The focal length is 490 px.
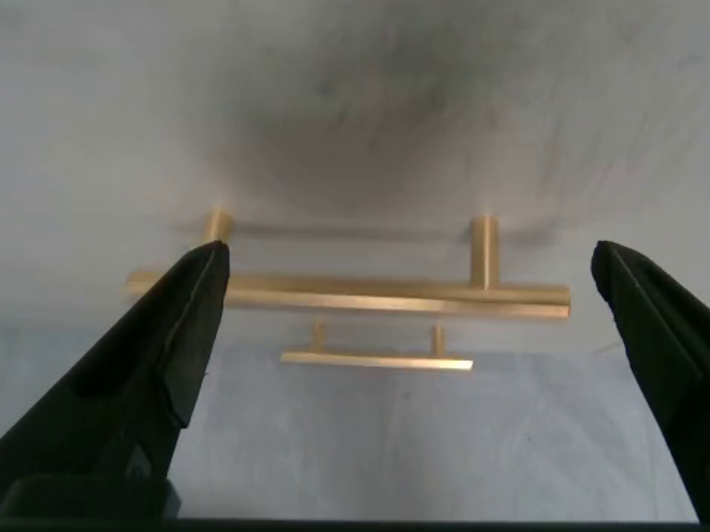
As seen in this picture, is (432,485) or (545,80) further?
(432,485)

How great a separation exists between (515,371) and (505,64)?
52.1 centimetres

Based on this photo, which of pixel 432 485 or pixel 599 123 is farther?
pixel 432 485

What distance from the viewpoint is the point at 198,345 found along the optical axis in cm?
11.3

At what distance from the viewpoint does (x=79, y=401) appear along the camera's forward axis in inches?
3.31

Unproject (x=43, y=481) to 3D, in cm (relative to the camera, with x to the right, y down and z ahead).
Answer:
(-4.1, 2.8, 6.5)

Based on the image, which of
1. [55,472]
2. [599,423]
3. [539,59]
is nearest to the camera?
[55,472]

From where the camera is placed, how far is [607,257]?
0.410 ft

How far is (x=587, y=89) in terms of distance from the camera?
0.11 metres

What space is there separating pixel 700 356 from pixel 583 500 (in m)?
0.54

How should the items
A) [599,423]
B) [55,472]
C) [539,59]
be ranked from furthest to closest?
1. [599,423]
2. [539,59]
3. [55,472]

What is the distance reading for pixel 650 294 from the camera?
0.11 m

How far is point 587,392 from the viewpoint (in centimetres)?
55.6

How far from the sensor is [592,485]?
1.747 feet

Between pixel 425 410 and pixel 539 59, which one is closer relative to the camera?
pixel 539 59

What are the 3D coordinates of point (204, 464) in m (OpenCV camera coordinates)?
(-0.179, 0.239, 0.590)

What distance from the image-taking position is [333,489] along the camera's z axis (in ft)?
1.85

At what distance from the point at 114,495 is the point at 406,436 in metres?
0.54

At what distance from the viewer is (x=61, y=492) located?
0.211 feet

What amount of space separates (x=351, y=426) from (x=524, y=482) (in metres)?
0.21

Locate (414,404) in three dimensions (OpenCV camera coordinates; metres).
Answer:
(0.072, 0.165, 0.576)

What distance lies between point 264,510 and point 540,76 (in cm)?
58.2

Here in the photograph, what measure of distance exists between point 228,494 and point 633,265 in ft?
1.90
